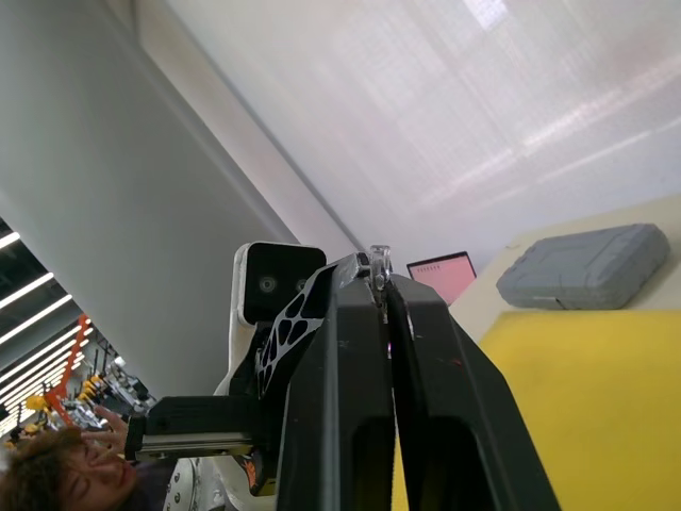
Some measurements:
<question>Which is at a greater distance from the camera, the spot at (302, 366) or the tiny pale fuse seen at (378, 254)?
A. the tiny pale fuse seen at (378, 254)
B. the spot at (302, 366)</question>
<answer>A. the tiny pale fuse seen at (378, 254)</answer>
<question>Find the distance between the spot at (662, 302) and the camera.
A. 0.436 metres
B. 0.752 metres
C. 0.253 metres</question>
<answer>A. 0.436 metres</answer>
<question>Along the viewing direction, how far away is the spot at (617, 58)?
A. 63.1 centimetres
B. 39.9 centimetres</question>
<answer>A. 63.1 centimetres</answer>
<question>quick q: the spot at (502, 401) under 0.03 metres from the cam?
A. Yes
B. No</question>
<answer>B. No</answer>
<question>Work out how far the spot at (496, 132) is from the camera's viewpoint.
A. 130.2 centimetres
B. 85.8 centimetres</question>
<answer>B. 85.8 centimetres</answer>
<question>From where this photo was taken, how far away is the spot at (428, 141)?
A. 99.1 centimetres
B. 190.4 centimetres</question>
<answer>A. 99.1 centimetres</answer>
